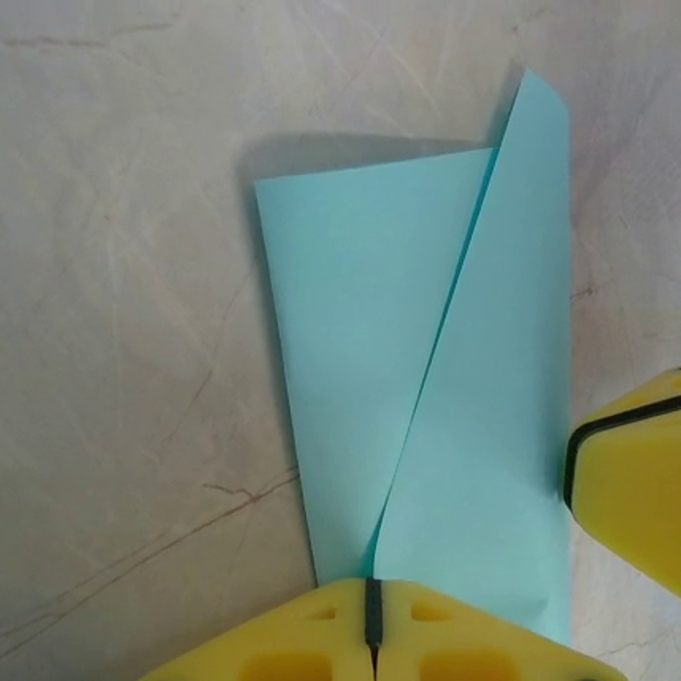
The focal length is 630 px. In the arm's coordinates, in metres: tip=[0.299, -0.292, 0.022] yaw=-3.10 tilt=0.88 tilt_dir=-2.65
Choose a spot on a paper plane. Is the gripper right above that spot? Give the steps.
Paper plane: pixel (418, 378)
Where the gripper would land: (353, 606)
Error right in the picture ≈ 0.011 m
Error up in the picture ≈ 0.035 m
Picture right, in the arm's axes = (cos(yaw), sin(yaw)) = (cos(-3.10), sin(-3.10)) = (-0.999, -0.042)
Picture up, in the arm's axes = (-sin(yaw), cos(yaw)) = (0.042, -0.999)
Move = error right · picture right + error up · picture up = 0.011 · (-0.999, -0.042) + 0.035 · (0.042, -0.999) = (-0.010, -0.035) m
New position = tip + move = (0.299, -0.292) + (-0.010, -0.035) = (0.289, -0.327) m
Distance to move = √((-0.010)² + (-0.035)²) = 0.036 m
Lined up (within 0.02 m)? 0.036 ≥ 0.02, so no
